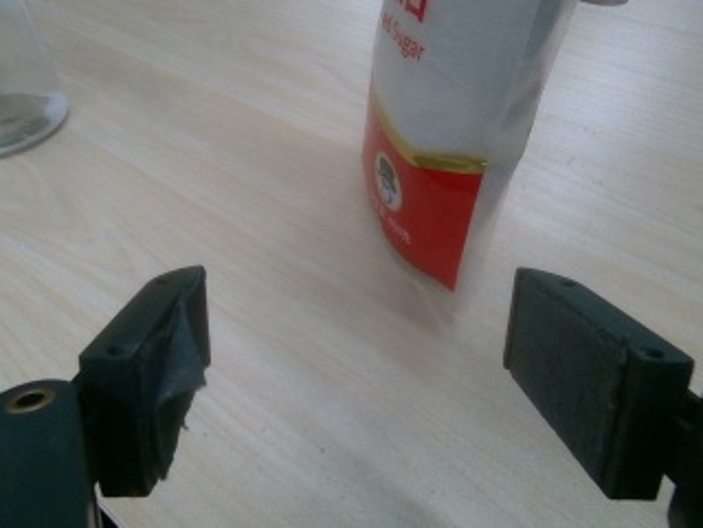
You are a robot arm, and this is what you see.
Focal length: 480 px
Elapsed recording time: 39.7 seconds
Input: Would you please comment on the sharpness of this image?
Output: Slightly soft and grainy.
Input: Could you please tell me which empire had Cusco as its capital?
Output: Cusco was the capital of the Inca Empire.
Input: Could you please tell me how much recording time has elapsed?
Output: The elapsed recording time is 39.7 seconds.
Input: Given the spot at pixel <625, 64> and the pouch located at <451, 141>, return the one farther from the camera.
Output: The spot at pixel <625, 64>
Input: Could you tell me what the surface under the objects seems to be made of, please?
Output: It seems to be made of light-coloured wood or a wood-effect laminate.
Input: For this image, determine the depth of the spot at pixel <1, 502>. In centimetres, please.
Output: 4.5 cm
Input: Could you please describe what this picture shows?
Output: A robot gripper's two dark jaws are open over a pale wood-grain surface, with a red and white sugar packet standing ahead and part of a clear container at the left.
